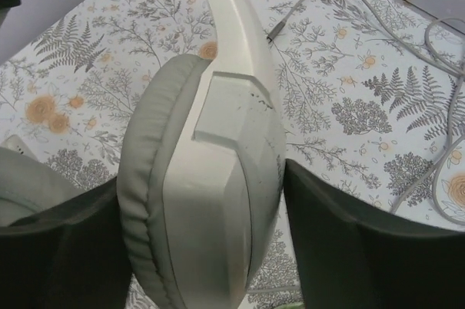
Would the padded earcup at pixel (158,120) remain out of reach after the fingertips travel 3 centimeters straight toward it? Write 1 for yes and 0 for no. 1
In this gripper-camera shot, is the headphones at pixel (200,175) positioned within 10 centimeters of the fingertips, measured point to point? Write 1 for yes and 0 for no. 1
